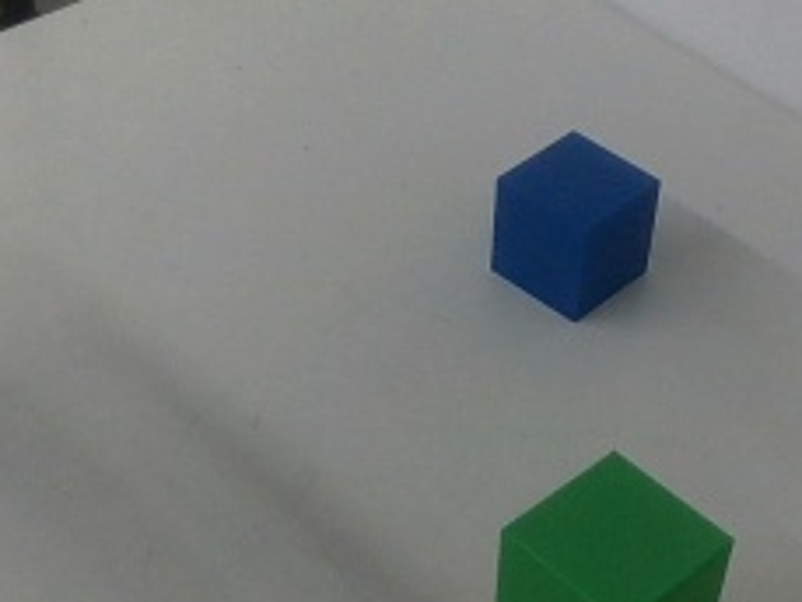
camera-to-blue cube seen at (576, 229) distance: 26 inches
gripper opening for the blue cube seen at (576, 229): 3 inches
